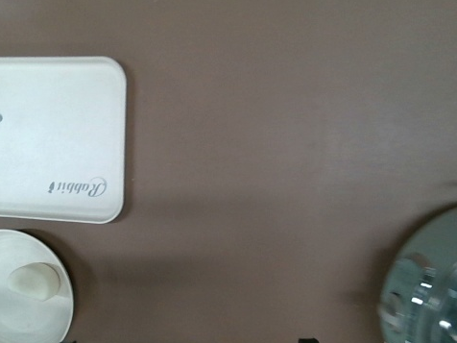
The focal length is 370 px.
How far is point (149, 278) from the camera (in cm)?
51.5
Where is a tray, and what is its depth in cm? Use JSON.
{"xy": [24, 132], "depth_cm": 51.8}
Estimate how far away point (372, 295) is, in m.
0.468
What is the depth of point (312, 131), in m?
0.460
